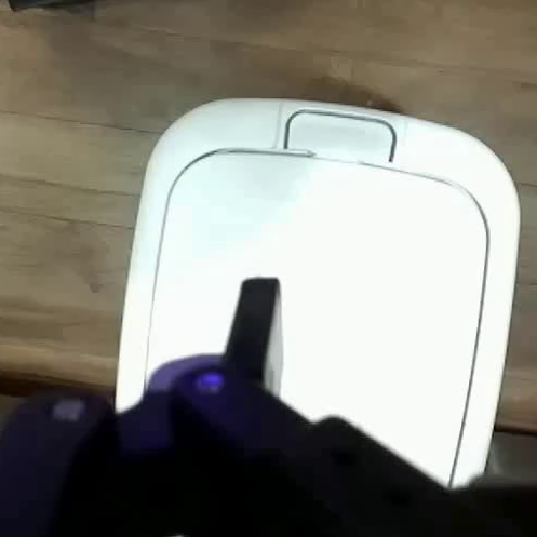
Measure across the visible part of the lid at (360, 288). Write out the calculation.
Actual size ≈ 31.3 cm
Endpoints: (130, 248), (511, 315)
Size in the image = √((511 − 130)² + (315 − 248)²) = 387 px
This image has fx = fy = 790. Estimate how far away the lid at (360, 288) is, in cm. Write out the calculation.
Depth = focal length × actual size ÷ size in the image = 790 × 31.3 ÷ 387 = 63.9 cm
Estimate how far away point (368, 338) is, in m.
0.635
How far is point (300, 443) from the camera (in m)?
0.094
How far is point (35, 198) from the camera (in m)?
1.206
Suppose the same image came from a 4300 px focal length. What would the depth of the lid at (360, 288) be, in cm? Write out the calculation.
Depth = focal length × actual size ÷ size in the image = 4300 × 31.3 ÷ 387 = 347.8 cm
